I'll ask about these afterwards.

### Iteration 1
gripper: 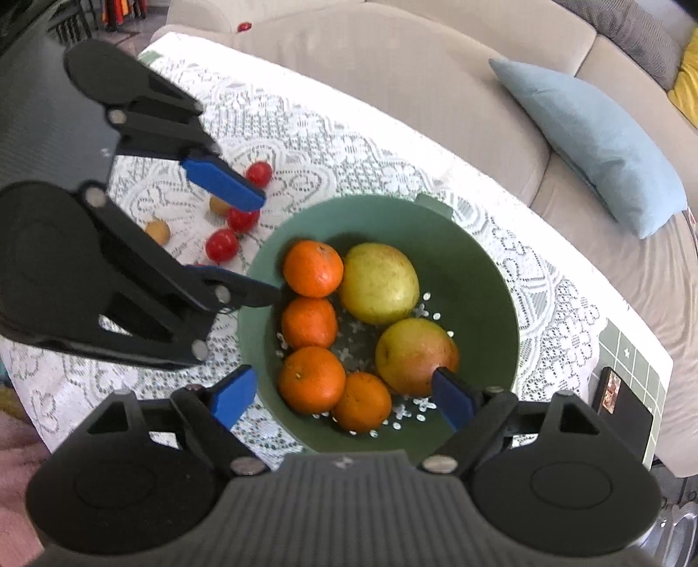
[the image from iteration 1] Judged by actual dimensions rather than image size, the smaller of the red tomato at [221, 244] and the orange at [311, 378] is the red tomato.
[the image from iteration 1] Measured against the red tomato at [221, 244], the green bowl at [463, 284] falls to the right in the image.

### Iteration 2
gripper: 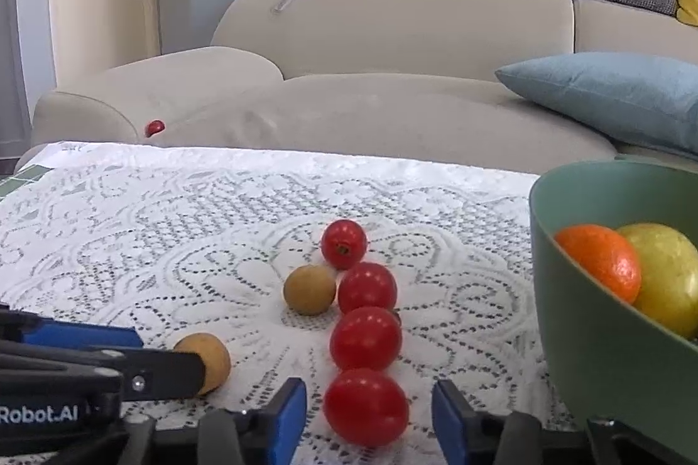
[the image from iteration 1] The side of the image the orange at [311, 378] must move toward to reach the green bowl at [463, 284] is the right.
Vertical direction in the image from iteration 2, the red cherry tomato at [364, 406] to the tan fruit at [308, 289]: up.
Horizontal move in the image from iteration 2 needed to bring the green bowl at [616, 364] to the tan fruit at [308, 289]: left.
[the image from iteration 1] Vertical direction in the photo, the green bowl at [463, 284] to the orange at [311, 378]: down.
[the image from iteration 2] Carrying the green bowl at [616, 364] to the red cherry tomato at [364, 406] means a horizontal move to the left in the frame.
